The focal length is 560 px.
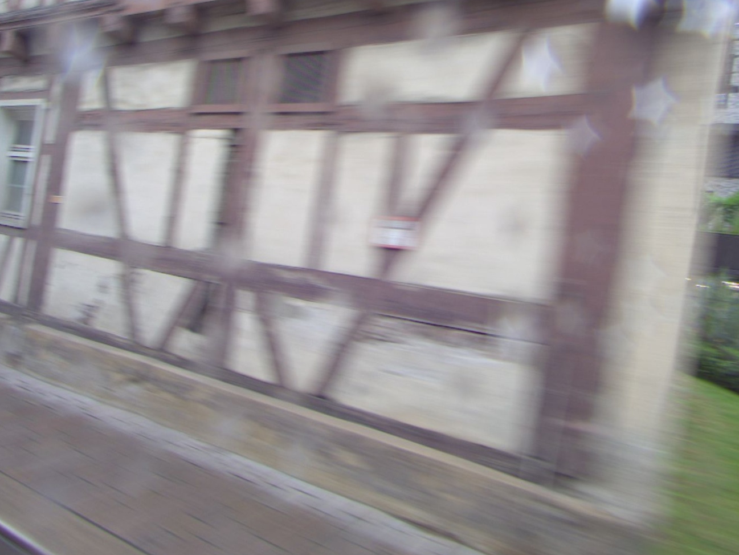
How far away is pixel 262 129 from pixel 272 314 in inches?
54.0

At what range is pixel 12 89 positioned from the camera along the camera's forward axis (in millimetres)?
6178

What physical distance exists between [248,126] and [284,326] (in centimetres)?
155

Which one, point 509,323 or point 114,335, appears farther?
point 114,335

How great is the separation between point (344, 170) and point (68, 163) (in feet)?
10.5

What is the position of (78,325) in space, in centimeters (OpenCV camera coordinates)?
(-272, 43, 522)

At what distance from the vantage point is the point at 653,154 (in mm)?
2951

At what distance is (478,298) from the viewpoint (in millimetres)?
3380

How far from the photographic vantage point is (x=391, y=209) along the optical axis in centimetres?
371

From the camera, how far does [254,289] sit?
4.21 metres

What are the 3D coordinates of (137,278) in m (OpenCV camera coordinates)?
(-2.03, 0.00, 4.88)

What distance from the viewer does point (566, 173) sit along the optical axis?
10.4 ft

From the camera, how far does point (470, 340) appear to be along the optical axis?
3332mm

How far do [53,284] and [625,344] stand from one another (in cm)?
508

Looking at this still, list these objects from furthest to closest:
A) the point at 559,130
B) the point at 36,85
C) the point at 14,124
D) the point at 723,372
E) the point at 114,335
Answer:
the point at 723,372 → the point at 14,124 → the point at 36,85 → the point at 114,335 → the point at 559,130

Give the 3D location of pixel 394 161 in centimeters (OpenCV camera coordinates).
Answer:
(16, -73, 369)

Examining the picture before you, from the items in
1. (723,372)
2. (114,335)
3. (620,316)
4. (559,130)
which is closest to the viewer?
(620,316)

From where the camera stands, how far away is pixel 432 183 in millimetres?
3558

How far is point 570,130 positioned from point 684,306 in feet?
3.55

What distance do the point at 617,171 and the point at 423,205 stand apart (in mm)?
1138

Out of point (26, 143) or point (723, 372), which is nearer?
point (26, 143)

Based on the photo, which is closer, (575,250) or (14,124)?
(575,250)

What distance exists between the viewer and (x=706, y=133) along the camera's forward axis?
2.85 m
